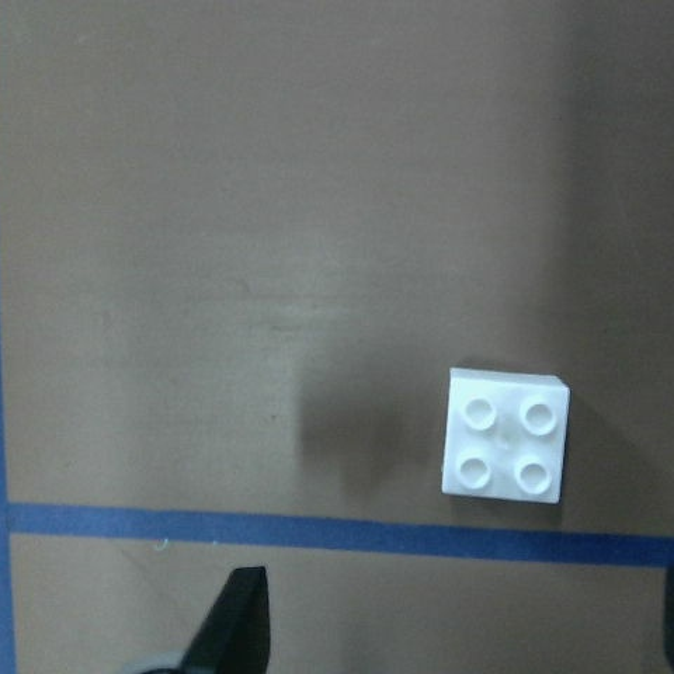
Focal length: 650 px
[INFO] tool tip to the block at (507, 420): 4.1 centimetres
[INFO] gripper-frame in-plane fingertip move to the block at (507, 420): right 1.2 centimetres, up 3.3 centimetres
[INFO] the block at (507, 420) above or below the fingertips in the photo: above
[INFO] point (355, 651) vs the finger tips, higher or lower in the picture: lower
